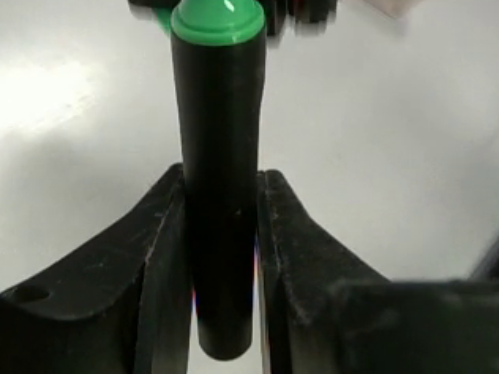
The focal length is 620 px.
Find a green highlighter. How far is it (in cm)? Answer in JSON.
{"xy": [220, 40], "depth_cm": 10.2}
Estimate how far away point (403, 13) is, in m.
0.60
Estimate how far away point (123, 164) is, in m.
0.39
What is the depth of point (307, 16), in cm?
25.6
